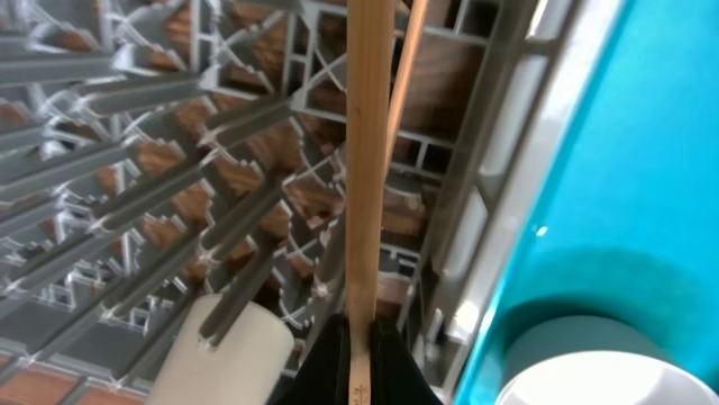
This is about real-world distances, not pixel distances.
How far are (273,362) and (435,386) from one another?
123 mm

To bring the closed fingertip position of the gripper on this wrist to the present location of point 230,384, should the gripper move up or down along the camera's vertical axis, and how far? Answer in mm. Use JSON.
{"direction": "down", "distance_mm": 70}

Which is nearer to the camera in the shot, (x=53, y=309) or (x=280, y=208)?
(x=280, y=208)

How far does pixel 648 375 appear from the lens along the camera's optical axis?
0.240m

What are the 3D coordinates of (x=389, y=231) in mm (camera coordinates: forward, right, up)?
(232, 18, -18)

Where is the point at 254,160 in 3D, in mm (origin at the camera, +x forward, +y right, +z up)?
(221, -64, 26)

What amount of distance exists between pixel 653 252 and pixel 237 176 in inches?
10.26

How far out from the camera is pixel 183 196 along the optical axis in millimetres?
249

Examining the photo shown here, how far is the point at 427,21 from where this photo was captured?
17.7cm

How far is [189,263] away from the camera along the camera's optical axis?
268mm

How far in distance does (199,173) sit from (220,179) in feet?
0.047

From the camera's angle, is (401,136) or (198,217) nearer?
(401,136)

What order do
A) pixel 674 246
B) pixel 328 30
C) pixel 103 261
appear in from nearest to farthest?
pixel 328 30, pixel 674 246, pixel 103 261

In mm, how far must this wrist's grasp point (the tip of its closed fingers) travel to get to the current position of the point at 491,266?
56

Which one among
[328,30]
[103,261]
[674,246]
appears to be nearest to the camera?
[328,30]

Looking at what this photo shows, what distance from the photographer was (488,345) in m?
0.263

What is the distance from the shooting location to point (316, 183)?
0.744 ft

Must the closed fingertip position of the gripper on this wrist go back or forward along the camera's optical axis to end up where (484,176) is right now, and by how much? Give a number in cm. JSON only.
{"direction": "forward", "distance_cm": 4.6}

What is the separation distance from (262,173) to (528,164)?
0.518ft

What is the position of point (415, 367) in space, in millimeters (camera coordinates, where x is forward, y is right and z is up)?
(66, 10, -30)

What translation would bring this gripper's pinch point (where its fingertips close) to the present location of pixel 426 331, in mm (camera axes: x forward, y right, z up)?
(66, 30, -23)

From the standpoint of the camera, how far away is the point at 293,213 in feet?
0.760

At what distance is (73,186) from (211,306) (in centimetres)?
12.4

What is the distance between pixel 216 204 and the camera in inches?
9.25

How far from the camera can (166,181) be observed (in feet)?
0.680

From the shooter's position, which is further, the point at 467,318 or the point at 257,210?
the point at 257,210

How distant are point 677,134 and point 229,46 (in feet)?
0.772
